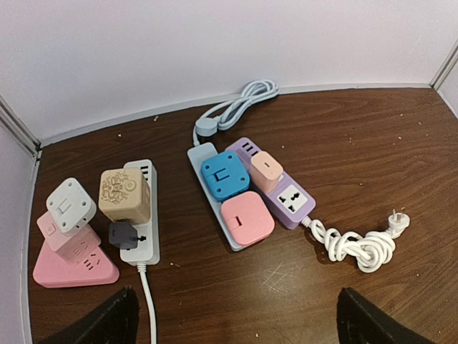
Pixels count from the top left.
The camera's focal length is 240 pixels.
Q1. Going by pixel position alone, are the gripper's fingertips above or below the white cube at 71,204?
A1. below

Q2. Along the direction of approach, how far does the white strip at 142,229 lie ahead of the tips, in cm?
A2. 18.9 cm

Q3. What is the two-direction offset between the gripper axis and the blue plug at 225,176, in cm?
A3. 1.8 cm left, 4.8 cm down

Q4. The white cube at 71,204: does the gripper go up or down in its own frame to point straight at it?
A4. down

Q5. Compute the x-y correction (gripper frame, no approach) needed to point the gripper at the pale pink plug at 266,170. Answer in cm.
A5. 3.7 cm right, 3.0 cm down

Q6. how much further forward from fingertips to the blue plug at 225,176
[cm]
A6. 24.3 cm

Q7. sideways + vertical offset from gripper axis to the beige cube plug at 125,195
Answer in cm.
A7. 13.4 cm left, 4.1 cm down

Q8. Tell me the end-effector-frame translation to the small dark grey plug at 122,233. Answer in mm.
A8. 142 mm left, 87 mm down, 155 mm forward

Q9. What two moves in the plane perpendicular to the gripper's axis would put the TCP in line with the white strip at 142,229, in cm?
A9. 12.9 cm left, 10.3 cm down

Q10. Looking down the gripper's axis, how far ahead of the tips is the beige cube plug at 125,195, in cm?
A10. 17.2 cm

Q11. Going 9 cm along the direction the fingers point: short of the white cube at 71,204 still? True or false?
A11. true

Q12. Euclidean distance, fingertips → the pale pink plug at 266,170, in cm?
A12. 22.8 cm

